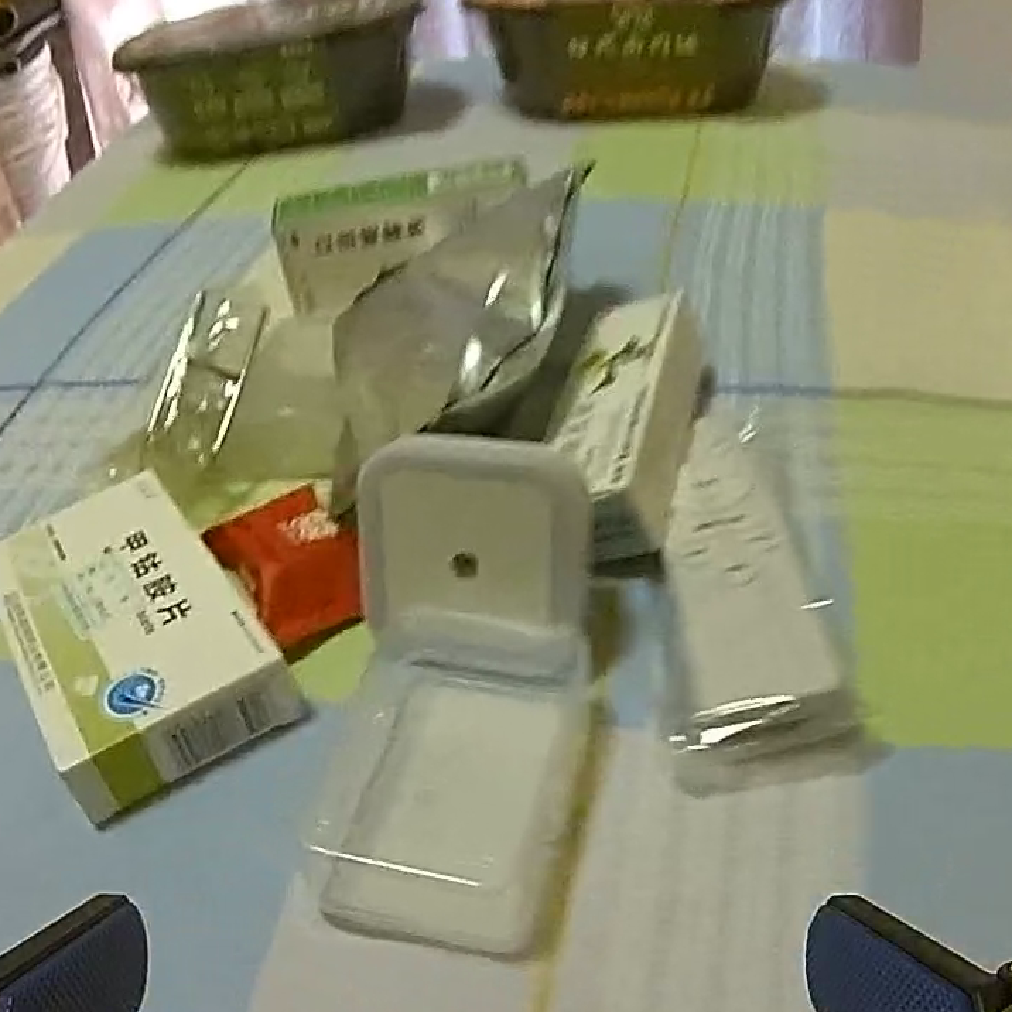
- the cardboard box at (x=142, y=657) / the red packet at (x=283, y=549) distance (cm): 6.2
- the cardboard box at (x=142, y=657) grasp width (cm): 7.1
